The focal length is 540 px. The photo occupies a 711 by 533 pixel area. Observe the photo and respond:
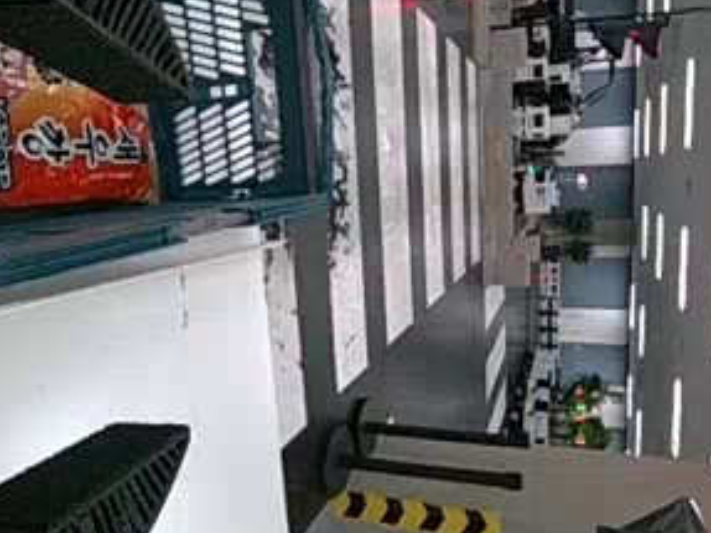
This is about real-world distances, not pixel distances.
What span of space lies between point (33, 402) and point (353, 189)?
245.5 centimetres

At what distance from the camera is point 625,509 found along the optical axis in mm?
2317

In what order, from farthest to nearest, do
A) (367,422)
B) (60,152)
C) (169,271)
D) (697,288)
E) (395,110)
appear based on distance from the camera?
1. (697,288)
2. (395,110)
3. (367,422)
4. (169,271)
5. (60,152)

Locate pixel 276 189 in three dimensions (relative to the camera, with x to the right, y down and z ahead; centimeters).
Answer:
(-6.5, -6.4, 45.5)

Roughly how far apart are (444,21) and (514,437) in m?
3.55

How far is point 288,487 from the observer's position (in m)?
2.22

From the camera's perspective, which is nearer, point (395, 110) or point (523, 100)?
point (395, 110)

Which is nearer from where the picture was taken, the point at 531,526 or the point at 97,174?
the point at 97,174

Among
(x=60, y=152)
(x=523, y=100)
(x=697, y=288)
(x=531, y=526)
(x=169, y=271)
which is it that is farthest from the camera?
(x=523, y=100)

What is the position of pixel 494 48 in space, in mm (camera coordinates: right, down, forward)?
(1612, -2534, 6087)

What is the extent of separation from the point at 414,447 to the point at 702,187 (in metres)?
5.60

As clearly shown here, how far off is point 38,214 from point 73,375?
0.12 meters

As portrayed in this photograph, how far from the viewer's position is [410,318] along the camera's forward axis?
12.353 feet

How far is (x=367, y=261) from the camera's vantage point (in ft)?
9.80

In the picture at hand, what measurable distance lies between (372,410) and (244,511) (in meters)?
2.53

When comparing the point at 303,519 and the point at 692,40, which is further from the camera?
the point at 692,40

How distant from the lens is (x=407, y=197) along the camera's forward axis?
364.4cm

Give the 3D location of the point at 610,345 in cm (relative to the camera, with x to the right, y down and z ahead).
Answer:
(647.2, 201.1, 1314.2)

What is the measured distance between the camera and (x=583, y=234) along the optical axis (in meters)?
13.18

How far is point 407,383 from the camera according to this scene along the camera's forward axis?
3.71 m

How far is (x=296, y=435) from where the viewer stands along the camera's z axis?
2267 mm

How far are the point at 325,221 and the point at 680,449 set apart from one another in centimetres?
738.1

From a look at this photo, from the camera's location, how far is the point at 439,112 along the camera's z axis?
442.6 centimetres
